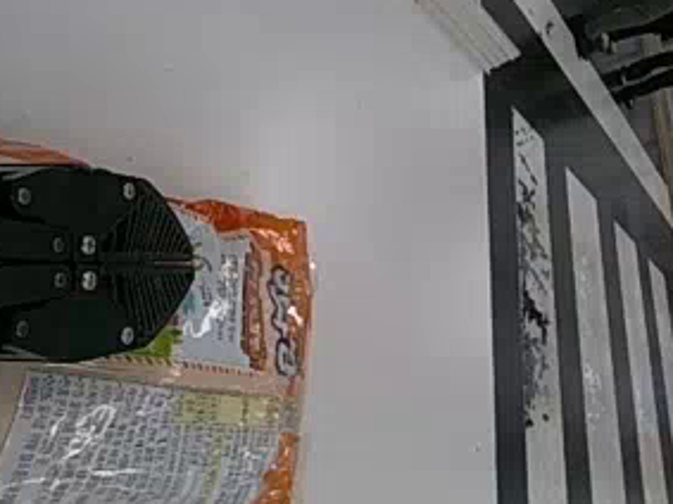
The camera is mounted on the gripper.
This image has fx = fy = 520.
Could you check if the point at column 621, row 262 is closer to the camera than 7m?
Yes
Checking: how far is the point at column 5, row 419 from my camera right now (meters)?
Roughly 0.16m
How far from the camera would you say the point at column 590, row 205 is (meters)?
Roughly 3.44m
